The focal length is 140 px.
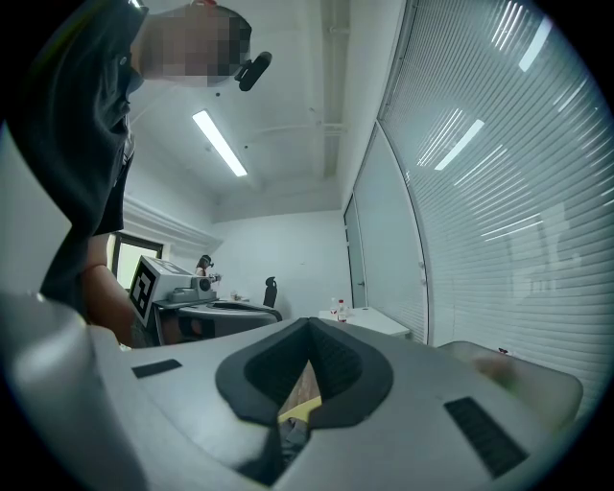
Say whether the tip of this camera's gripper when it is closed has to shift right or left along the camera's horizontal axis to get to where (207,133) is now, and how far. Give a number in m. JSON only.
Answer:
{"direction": "left", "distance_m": 1.192}

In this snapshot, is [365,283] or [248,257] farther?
[248,257]

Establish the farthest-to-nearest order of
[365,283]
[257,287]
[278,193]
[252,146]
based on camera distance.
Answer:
[278,193], [257,287], [252,146], [365,283]

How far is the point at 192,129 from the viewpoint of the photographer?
1.554m

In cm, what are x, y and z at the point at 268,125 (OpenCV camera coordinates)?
(-63.8, -191.7, 186.5)

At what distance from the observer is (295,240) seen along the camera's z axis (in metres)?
2.875

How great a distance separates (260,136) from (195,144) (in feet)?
3.841

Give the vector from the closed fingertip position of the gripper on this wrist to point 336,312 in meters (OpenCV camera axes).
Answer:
(0.219, 0.452, 0.931)

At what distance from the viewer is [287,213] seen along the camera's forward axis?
3.016 m

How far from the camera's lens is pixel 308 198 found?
3.060 m

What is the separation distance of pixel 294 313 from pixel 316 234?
5.185 feet

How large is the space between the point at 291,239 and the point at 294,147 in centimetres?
177.2

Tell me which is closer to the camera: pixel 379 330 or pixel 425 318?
pixel 425 318

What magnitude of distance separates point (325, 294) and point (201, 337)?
2.669m

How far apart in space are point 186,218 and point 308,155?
8.948 ft

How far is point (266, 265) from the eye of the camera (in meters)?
2.814

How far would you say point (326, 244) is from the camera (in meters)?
2.806

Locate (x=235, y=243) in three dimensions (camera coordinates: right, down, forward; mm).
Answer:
(-1590, -60, 2969)

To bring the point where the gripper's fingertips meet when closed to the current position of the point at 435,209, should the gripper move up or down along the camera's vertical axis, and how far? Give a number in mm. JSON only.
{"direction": "up", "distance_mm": 235}

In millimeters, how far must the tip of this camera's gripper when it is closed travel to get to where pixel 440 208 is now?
802

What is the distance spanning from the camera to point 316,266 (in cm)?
273.5

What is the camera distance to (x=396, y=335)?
2.525 ft

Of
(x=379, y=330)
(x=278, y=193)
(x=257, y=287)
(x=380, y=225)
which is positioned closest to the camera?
(x=379, y=330)

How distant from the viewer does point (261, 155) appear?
2460mm

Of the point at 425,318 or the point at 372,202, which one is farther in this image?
the point at 372,202

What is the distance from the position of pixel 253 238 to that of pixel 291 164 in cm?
174.8

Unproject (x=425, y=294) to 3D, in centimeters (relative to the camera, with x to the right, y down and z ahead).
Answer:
(63.7, 26.7, 64.2)
